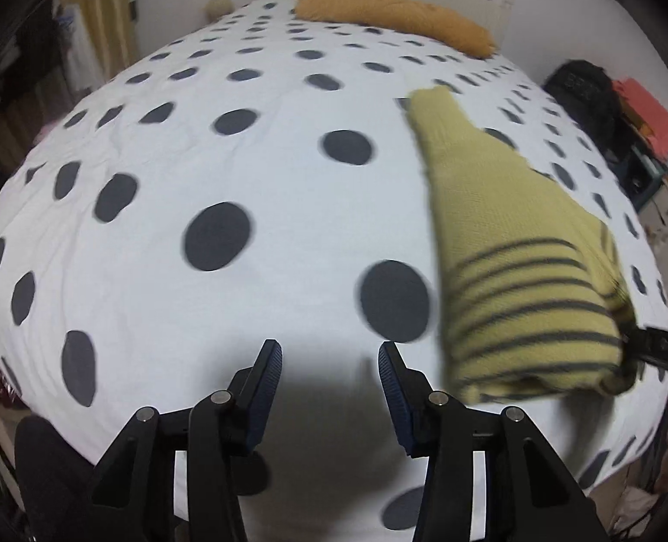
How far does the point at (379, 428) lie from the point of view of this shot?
approx. 129 mm
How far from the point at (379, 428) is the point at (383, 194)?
approx. 171 mm
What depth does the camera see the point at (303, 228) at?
approx. 185 mm
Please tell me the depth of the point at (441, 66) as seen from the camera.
approx. 480 mm
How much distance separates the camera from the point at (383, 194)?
approx. 210 mm
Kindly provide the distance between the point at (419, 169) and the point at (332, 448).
approx. 237 mm
